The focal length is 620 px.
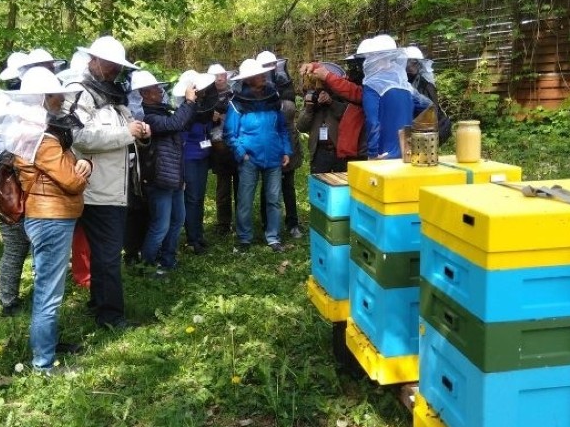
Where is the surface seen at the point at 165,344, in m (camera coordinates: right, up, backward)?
(-0.90, -0.98, -4.64)

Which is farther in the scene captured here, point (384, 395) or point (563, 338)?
point (384, 395)

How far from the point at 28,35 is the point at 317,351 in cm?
522

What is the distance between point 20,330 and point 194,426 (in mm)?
2043

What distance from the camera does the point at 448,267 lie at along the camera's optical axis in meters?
2.47

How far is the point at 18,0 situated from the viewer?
7.73m

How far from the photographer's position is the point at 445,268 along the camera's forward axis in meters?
2.50

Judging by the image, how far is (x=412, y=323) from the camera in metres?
3.18

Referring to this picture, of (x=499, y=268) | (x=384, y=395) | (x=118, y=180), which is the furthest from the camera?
(x=118, y=180)

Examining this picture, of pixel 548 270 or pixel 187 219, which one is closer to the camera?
pixel 548 270

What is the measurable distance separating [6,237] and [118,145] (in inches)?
51.1

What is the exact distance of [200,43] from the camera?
1937 centimetres

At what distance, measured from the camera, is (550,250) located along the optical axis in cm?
215

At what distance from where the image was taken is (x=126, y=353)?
14.7 feet

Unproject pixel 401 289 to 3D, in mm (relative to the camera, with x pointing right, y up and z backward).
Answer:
(591, -385, -3147)

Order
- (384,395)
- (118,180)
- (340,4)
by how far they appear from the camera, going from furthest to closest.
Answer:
(340,4)
(118,180)
(384,395)

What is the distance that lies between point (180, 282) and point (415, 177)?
3.49 meters

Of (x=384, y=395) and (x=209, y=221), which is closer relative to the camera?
(x=384, y=395)

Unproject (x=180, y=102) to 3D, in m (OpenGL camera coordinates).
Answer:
(-1.13, 1.20, -6.67)

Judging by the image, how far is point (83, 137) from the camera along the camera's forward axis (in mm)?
4388

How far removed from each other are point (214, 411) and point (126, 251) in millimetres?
3137

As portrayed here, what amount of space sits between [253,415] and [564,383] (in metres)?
2.01

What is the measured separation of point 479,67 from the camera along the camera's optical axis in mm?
11568
